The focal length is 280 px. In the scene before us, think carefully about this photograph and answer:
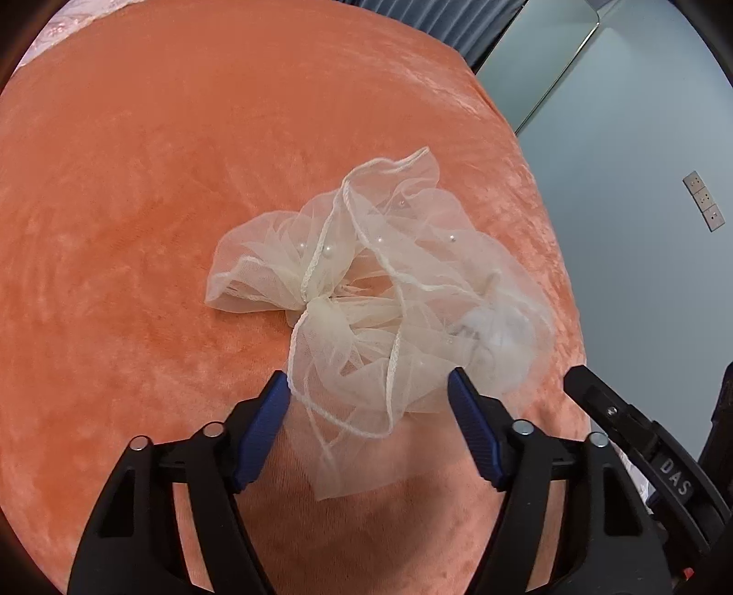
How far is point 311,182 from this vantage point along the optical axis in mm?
187

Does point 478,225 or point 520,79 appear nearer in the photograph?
point 478,225

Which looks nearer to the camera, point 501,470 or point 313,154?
point 501,470

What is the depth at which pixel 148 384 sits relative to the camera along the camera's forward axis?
0.101 meters

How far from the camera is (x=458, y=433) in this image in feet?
0.505

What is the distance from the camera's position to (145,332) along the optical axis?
0.358 ft

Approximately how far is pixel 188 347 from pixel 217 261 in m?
0.046

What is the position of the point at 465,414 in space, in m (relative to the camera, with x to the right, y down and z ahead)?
(0.037, 0.044, 0.094)

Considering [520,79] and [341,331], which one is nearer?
[341,331]

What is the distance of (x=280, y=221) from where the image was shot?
126mm

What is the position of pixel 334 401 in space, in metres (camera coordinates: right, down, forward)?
(-0.015, 0.046, 0.118)

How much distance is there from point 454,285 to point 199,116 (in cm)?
24.4

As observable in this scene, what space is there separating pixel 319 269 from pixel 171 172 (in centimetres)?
13.7

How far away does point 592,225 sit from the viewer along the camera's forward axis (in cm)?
95.5

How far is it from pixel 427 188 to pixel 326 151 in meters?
0.093

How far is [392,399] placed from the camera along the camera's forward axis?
0.391 ft

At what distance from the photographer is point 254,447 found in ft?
0.248
